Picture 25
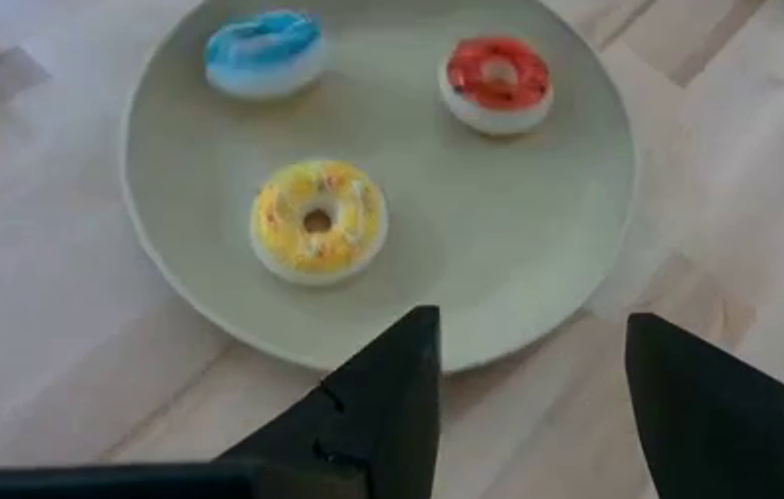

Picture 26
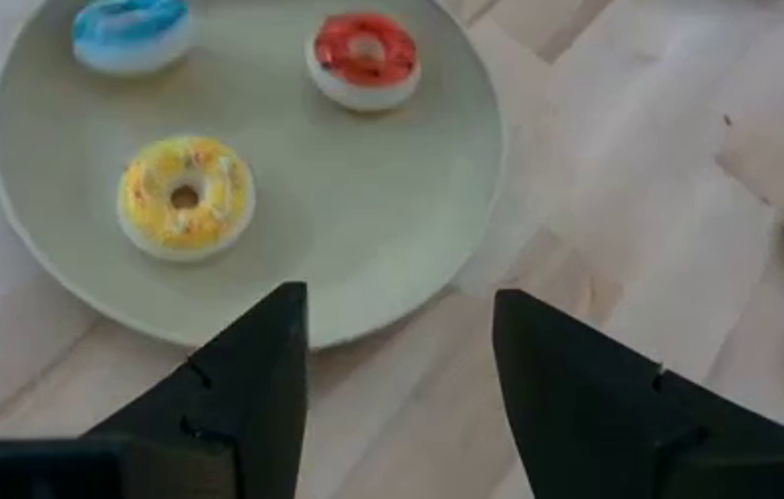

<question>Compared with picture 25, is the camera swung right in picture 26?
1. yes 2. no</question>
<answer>1</answer>
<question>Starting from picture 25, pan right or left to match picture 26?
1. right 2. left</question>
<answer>1</answer>
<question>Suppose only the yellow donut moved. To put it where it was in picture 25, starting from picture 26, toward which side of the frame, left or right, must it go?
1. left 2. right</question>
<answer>2</answer>
